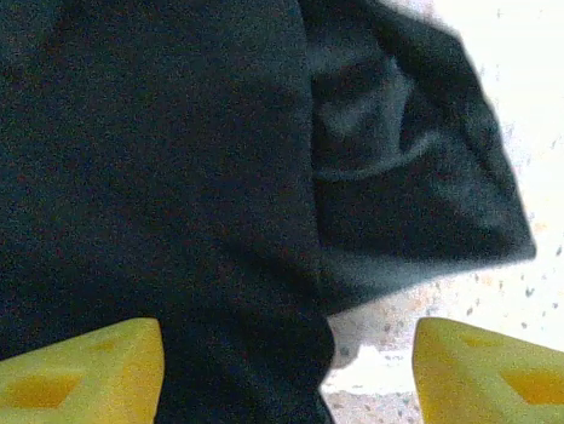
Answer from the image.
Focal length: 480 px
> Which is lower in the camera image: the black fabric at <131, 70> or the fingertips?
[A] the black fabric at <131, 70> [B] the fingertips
B
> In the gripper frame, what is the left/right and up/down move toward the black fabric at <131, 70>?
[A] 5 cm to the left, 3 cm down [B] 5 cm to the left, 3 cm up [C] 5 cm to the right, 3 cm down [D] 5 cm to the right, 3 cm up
B
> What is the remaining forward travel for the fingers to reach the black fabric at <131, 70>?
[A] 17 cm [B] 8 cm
B
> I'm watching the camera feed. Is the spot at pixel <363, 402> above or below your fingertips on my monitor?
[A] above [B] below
B
